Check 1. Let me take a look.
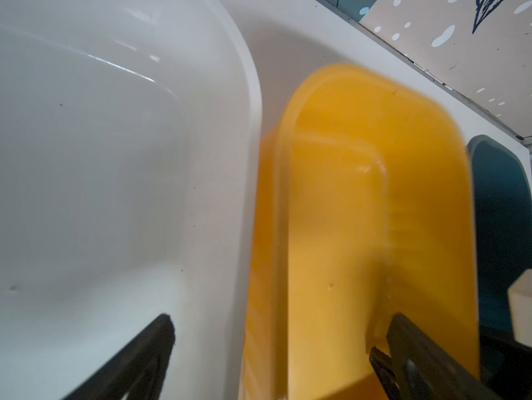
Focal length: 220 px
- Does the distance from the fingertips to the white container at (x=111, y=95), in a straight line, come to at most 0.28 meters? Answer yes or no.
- Yes.
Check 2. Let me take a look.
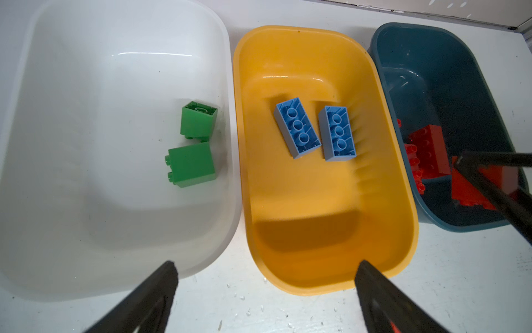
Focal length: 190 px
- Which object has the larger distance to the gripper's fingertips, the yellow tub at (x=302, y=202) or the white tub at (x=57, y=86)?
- The white tub.
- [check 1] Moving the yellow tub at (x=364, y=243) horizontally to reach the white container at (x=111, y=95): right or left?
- Left.
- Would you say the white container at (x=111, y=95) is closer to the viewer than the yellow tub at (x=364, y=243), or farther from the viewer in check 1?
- Closer.
